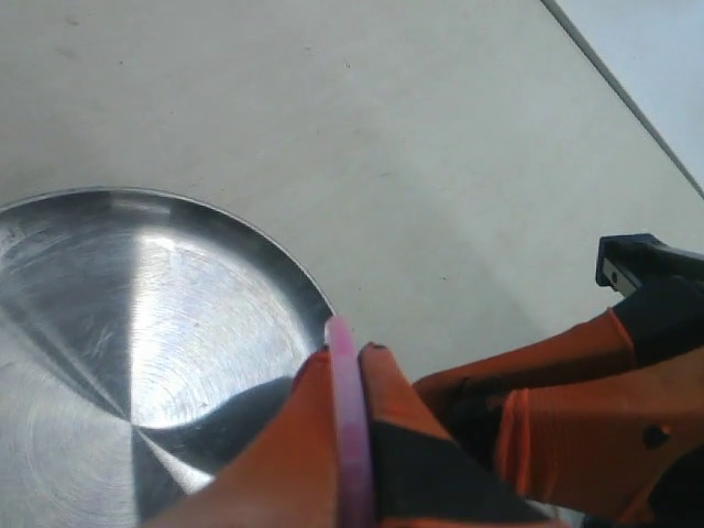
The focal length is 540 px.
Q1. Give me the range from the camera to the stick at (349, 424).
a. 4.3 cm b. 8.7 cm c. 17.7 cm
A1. b

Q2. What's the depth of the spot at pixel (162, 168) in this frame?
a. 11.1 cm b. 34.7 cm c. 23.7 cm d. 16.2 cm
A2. b

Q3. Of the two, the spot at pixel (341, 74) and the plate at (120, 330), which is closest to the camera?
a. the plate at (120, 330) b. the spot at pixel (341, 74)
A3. a

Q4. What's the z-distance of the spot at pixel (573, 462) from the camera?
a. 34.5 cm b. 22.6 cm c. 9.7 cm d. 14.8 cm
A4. d

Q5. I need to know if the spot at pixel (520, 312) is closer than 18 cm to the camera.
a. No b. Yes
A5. a

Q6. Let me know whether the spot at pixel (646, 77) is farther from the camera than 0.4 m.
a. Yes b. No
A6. a

